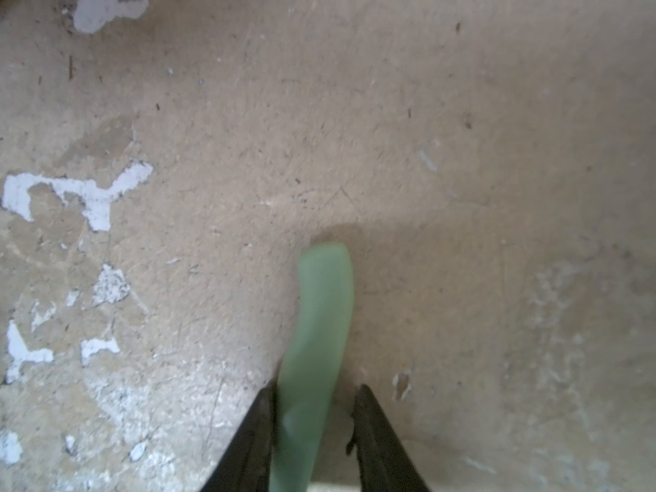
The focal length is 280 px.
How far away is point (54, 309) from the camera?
99 mm

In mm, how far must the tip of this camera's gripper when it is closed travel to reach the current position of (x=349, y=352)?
20

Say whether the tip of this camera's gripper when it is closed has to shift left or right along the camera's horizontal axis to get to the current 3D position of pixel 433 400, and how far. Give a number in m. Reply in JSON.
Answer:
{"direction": "right", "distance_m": 0.041}

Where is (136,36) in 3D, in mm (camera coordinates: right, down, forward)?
(-70, -72, 97)

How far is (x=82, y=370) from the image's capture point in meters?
0.099

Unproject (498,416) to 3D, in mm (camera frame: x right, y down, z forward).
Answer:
(58, 54, 98)

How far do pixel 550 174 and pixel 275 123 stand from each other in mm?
94

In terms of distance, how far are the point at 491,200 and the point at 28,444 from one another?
0.192 m

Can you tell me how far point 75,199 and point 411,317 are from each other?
130mm

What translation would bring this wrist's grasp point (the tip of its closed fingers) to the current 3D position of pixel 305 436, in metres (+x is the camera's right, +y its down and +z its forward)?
(-0.002, 0.008, -0.005)

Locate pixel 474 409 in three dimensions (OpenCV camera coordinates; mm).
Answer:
(50, 52, 98)

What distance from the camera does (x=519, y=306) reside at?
98 millimetres

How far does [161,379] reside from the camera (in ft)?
0.325

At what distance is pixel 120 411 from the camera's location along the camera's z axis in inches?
3.91

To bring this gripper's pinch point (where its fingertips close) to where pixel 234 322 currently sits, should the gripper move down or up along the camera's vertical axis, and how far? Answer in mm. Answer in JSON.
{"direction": "up", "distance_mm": 24}

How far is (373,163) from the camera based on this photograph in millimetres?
97

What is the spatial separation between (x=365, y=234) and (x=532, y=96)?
0.228ft

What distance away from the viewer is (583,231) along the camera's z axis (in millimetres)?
97

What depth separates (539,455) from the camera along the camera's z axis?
9.8cm

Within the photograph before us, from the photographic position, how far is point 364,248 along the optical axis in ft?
0.320

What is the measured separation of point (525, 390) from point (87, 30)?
197mm

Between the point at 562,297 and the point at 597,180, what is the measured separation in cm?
3.8
